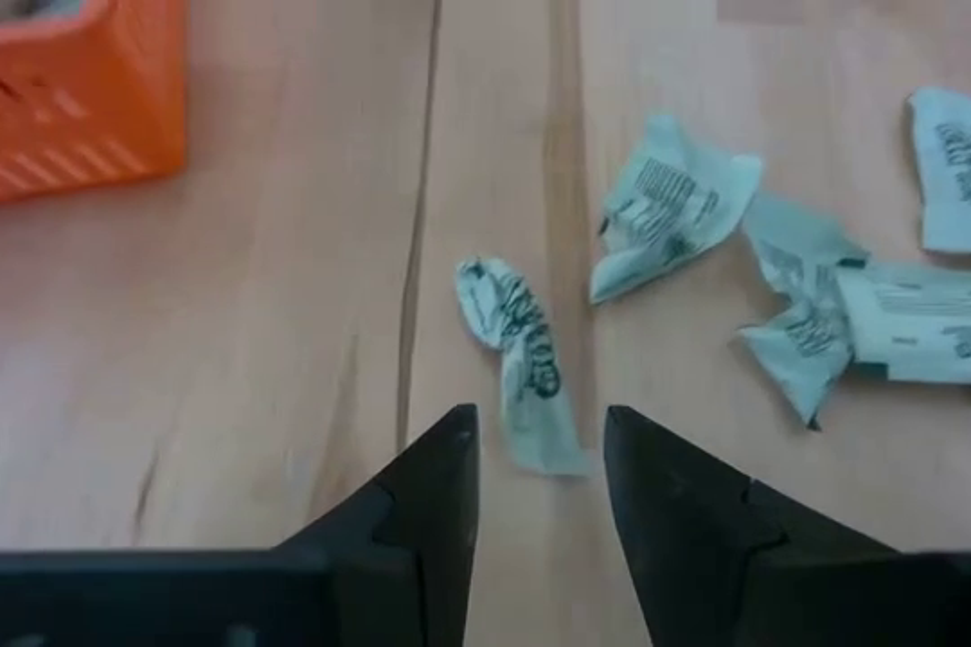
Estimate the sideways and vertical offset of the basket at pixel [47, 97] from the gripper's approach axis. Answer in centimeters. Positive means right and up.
[-10.1, +6.0]
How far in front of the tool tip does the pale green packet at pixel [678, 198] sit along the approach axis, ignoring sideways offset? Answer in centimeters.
5.4
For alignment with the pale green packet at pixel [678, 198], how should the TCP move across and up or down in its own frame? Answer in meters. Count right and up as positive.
[+0.038, +0.036]
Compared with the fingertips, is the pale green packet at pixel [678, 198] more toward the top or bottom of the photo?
top
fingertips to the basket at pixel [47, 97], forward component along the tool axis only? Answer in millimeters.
30
